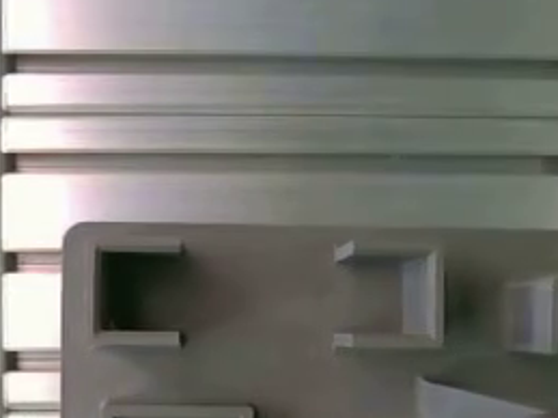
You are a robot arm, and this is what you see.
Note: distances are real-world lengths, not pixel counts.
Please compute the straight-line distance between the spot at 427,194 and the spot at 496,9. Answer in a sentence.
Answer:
The spot at 427,194 and the spot at 496,9 sit about 8.2 centimeters from each other.
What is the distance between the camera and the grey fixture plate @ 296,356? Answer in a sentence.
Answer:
From the lens, the grey fixture plate @ 296,356 is about 33.8 centimeters away.
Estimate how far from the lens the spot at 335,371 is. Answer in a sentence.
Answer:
The estimated depth of the spot at 335,371 from the camera is 33.8 centimeters.
